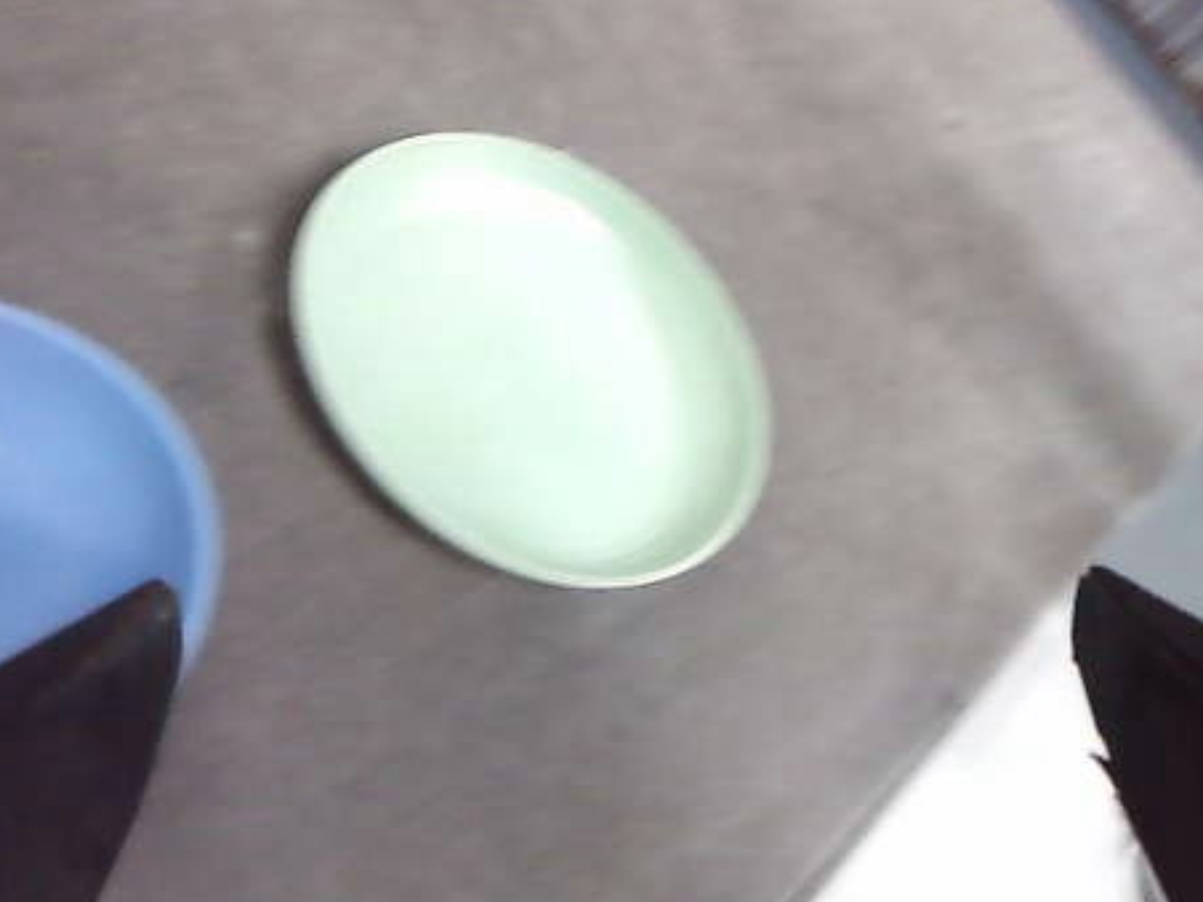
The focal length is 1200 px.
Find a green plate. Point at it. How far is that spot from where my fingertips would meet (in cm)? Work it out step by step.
Where the fingertips would meet: pixel (641, 608), depth ≈ 12.3 cm
Green plate: pixel (525, 355), depth ≈ 48.3 cm
Forward = object depth − fingertip depth = 48.3 − 12.3 = 36.0 cm
Right of the fingertips ≈ -4.4 cm
Down from the fingertips ≈ -1.5 cm
Distance = √(forward² + right² + down²) = √(36.0² + (-4.4)² + (-1.5)²) = 36.3 cm
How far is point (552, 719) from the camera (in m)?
0.406
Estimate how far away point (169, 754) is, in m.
0.338
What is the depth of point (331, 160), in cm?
49.0
